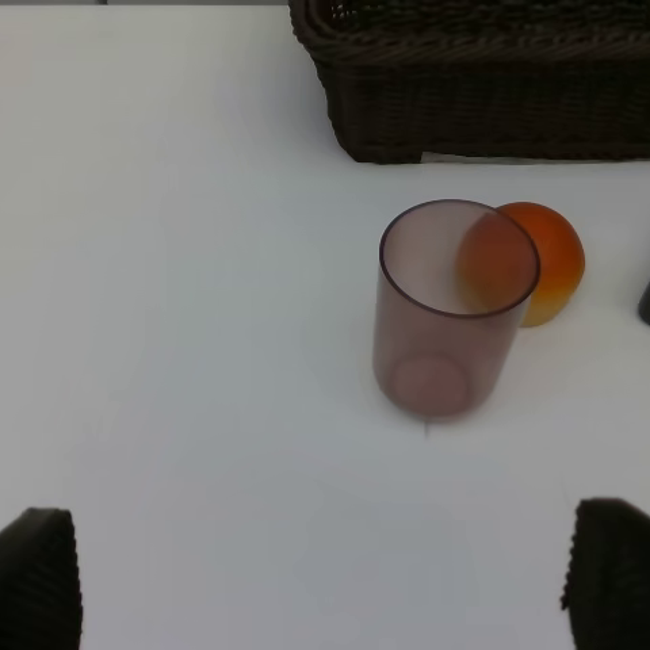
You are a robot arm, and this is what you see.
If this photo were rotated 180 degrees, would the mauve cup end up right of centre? no
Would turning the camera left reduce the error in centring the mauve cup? no
